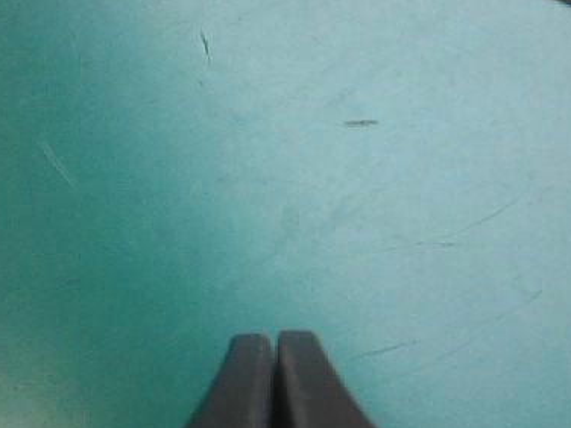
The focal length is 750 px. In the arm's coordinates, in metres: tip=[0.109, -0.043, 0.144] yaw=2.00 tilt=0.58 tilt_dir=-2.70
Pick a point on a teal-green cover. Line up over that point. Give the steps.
Teal-green cover: at (94, 169)
Spot straight below the gripper: (278, 377)
Error right in the image ≈ -0.052 m
Error up in the image ≈ 0.060 m
Image right, in the arm's axes = (cos(yaw), sin(yaw)) = (cos(2.00), sin(2.00)) = (-0.416, 0.909)
Image up, in the arm's axes = (-sin(yaw), cos(yaw)) = (-0.909, -0.416)
Move = error right × image right + error up × image up = -0.052 × (-0.416, 0.909) + 0.060 × (-0.909, -0.416) = (-0.033, -0.072) m
New position = tip + move = (0.109, -0.043) + (-0.033, -0.072) = (0.076, -0.115) m
Distance to move = √((-0.033)² + (-0.072)²) = 0.079 m
Already lined up (within 0.02 m)? 0.079 ≥ 0.02, so no
